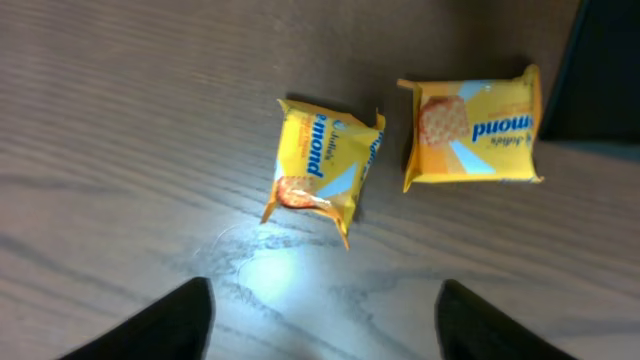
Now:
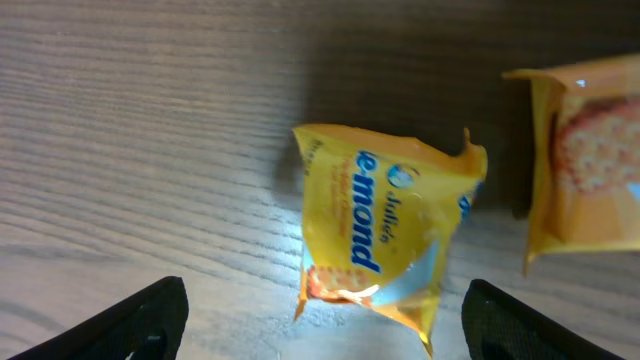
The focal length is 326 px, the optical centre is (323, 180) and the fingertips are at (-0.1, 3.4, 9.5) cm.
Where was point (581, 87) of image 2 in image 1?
[428, 90]
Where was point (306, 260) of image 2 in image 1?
[278, 173]
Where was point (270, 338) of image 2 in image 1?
[231, 259]
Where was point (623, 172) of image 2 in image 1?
[447, 135]
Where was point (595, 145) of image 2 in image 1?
[434, 120]
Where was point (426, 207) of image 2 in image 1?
[352, 142]
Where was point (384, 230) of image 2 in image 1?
[328, 152]
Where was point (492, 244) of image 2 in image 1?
[389, 190]
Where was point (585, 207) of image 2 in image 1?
[430, 153]
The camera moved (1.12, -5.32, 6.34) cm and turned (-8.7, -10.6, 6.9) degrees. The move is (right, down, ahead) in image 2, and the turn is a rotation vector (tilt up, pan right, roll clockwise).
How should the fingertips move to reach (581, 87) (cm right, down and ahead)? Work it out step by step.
Same point in image 1: (428, 90)
Lens distortion: small
With the camera's turn undone = (428, 90) rotated by (8.7, 10.6, -6.9) degrees = (492, 6)
Parallax in x = 492 − 581 = -89 px
Pixels from centre = 492 − 323 = 169 px
Depth = (focal length × move right − pixels from centre × move ahead) / parallax = (326 × 1.12 − 169 × 6.34) / (-89) = (365.12 − 1071.46) / (-89) = -706.34 / (-89) = 7.9 cm
Right of the camera = (x − centre x) × depth / focal length = (581 − 323) × 7.9 / 326 = 6.3 cm
Down from the camera = (y − centre y) × depth / focal length = (87 − 180) × 7.9 / 326 = -2.3 cm
From the fingertips = (right, down, depth) − fingertips = (6.3, -2.3, 7.9) − (-0.1, 3.4, 9.5) = (6.4, -5.7, -1.6) cm
Between the fingers? no
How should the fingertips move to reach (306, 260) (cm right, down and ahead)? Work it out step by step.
Same point in image 1: (278, 173)
Lens distortion: small
With the camera's turn undone = (278, 173) rotated by (8.7, 10.6, -6.9) degrees = (335, 125)
Parallax in y = 125 − 260 = -135 px
Pixels from centre = 125 − 180 = -55 px
Depth = (focal length × move down − pixels from centre × move ahead) / parallax = (326 × (-5.32) − (-55) × 6.34) / (-135) = (-1734.32 − (-348.7)) / (-135) = -1385.62 / (-135) = 10.3 cm
Right of the camera = (x − centre x) × depth / focal length = (306 − 323) × 10.3 / 326 = -0.5 cm
Down from the camera = (y − centre y) × depth / focal length = (260 − 180) × 10.3 / 326 = 2.5 cm
From the fingertips = (right, down, depth) − fingertips = (-0.5, 2.5, 10.3) − (-0.1, 3.4, 9.5) = (-0.4, -0.9, 0.8) cm
Between the fingers? maybe
